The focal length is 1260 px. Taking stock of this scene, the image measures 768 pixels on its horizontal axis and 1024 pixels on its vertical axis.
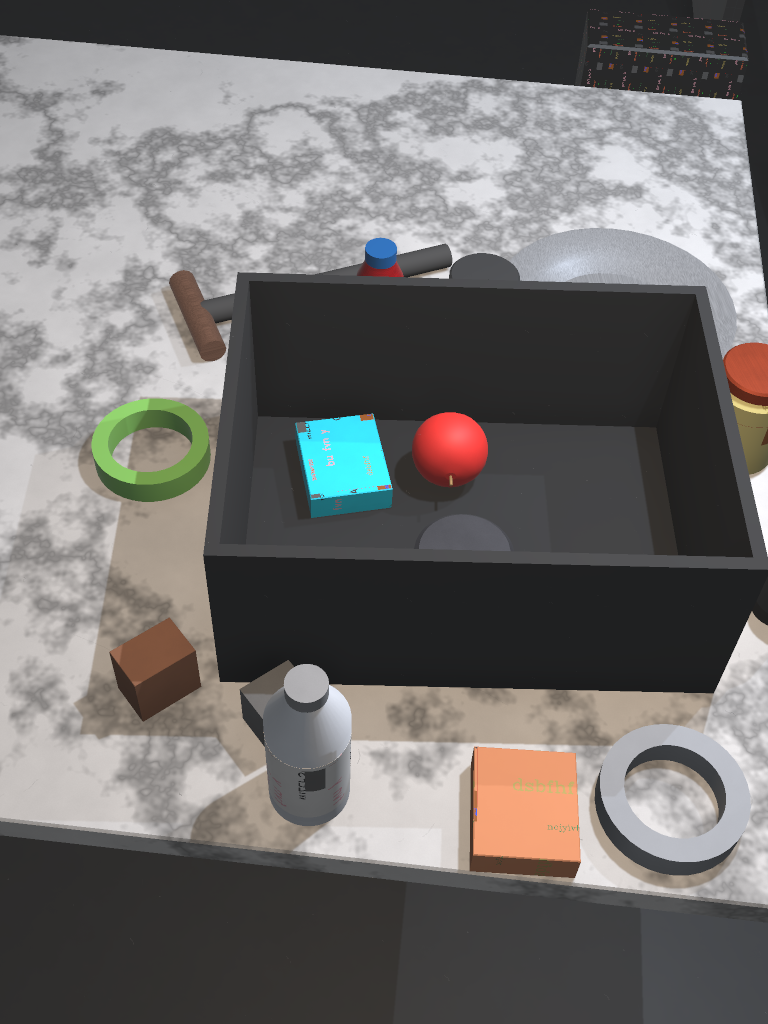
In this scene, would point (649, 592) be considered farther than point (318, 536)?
No

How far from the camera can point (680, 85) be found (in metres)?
2.113

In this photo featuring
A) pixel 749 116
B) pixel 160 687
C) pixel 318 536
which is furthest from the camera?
pixel 749 116

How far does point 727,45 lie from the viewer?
6.847 ft

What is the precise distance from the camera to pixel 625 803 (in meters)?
0.933

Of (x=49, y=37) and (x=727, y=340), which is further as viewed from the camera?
(x=49, y=37)

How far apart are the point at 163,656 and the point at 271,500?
21.6cm

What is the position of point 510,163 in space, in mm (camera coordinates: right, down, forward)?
(147, -404, 1460)

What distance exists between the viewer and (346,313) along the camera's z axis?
1.091m

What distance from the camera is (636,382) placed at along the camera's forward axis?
115.5cm

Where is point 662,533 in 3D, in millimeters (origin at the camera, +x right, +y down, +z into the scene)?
(248, 19, 1121)

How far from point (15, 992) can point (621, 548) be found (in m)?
1.060

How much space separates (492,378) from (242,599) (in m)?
0.357

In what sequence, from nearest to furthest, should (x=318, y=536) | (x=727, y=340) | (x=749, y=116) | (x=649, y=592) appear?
1. (x=649, y=592)
2. (x=318, y=536)
3. (x=727, y=340)
4. (x=749, y=116)

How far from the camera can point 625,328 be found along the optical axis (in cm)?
110.3

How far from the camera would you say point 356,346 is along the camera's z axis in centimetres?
112.2

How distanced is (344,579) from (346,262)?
0.539 metres

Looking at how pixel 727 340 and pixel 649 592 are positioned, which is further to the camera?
pixel 727 340

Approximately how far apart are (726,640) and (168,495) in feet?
1.628

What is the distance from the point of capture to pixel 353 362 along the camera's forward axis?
1.137 m

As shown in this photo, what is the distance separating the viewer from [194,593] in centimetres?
106.8

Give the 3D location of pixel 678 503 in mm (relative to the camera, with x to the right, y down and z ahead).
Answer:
(259, -7, 1110)

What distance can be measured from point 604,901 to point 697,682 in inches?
7.52
